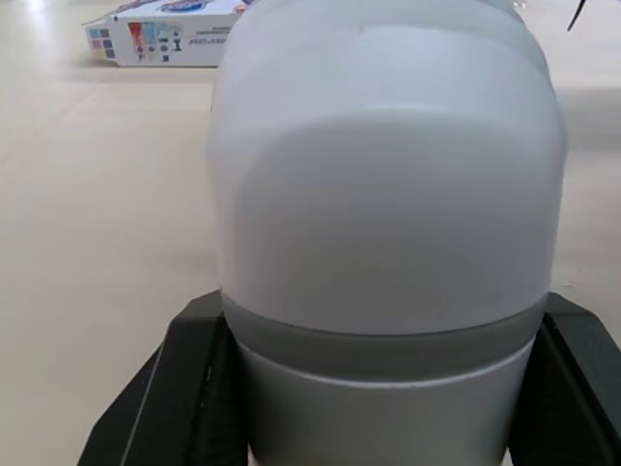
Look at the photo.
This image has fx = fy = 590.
### From this vantage point, how far off is the lid at column 385, row 135?
A. 2.8 cm
B. 6.0 cm
C. 4.1 cm
D. 8.8 cm
B. 6.0 cm

### Report the depth value at the spot at pixel column 435, row 456.
A. 12.9 cm
B. 7.1 cm
B. 7.1 cm

### Need depth of the spot at pixel column 454, row 206 from the camera.
A. 6.1 cm
B. 2.9 cm
A. 6.1 cm

### So how far away from us is the spot at pixel column 399, row 426 in this picture?
A. 4.0 cm
B. 2.4 cm
C. 1.4 cm
D. 6.8 cm
D. 6.8 cm

### Find the distance between the spot at pixel column 287, row 290 and the camera.
A. 6.5 cm
B. 4.0 cm
A. 6.5 cm

